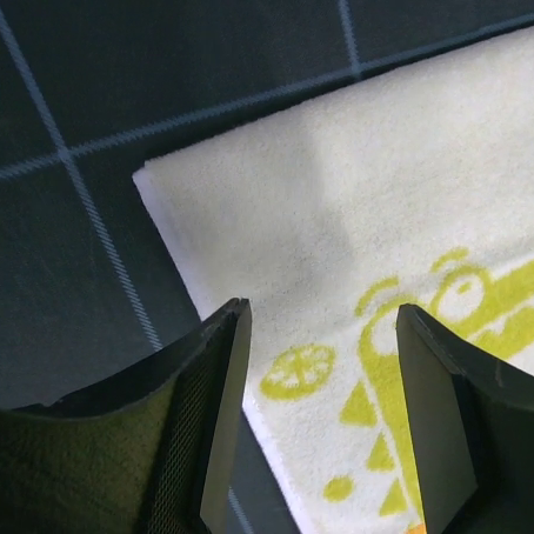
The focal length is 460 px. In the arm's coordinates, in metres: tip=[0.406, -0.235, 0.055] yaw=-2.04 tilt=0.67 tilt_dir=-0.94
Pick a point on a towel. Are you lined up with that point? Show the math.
Towel: pixel (495, 184)
Going straight down, the gripper lands at: (288, 271)
Offset right in the image ≈ 0.097 m
Offset up in the image ≈ 0.031 m
Image right, in the arm's axes = (cos(yaw), sin(yaw)) = (cos(-2.04), sin(-2.04)) = (-0.452, -0.892)
Image up, in the arm's axes = (-sin(yaw), cos(yaw)) = (0.892, -0.452)
Move = offset right × image right + offset up × image up = 0.097 × (-0.452, -0.892) + 0.031 × (0.892, -0.452) = (-0.016, -0.101) m
Target = tip + move = (0.406, -0.235) + (-0.016, -0.101) = (0.390, -0.336) m
Distance to move = √((-0.016)² + (-0.101)²) = 0.102 m
Lined up (within 0.02 m)? 0.102 ≥ 0.02, so no
